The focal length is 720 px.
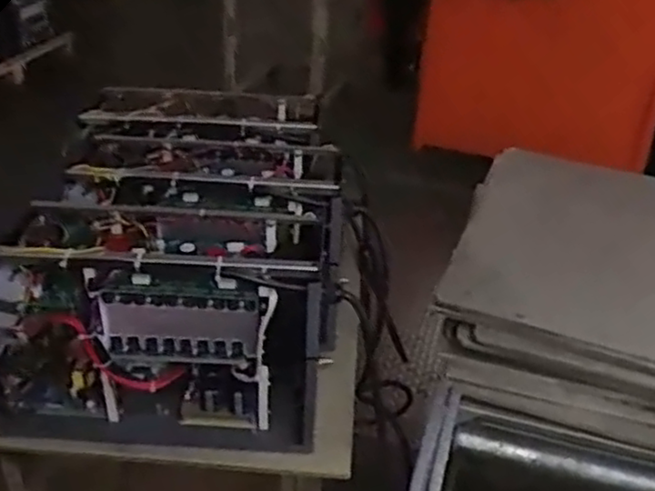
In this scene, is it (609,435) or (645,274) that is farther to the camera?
(645,274)

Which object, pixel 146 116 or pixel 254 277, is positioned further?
pixel 146 116

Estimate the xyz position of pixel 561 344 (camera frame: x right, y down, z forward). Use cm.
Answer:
(36.2, 15.2, 110.7)

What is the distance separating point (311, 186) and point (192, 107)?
0.380 m

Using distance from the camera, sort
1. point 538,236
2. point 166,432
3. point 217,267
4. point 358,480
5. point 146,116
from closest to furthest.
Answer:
point 217,267 → point 166,432 → point 146,116 → point 538,236 → point 358,480

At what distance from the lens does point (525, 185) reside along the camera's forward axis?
149.3cm

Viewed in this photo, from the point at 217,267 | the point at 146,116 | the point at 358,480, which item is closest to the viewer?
the point at 217,267

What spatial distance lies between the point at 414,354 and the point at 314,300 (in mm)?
1611

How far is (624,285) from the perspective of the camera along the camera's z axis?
1.365 m

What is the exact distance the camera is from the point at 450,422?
1.076 m

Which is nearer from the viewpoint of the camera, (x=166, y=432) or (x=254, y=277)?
(x=254, y=277)

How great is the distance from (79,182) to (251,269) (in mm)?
366

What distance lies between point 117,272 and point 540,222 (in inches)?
33.44

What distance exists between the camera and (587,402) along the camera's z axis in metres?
1.115

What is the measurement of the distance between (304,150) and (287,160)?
3.6 centimetres

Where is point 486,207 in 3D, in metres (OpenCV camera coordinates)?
(0.311, -0.074, 1.407)

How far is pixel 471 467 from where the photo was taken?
1.927 meters

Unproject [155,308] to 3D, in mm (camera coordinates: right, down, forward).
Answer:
(-229, 84, 958)

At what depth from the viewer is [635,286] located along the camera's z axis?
4.465 feet

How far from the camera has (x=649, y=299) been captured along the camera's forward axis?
1.345 metres

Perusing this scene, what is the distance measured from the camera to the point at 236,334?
975 millimetres

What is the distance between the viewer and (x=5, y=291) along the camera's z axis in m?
0.936

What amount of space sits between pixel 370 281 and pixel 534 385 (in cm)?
40.2
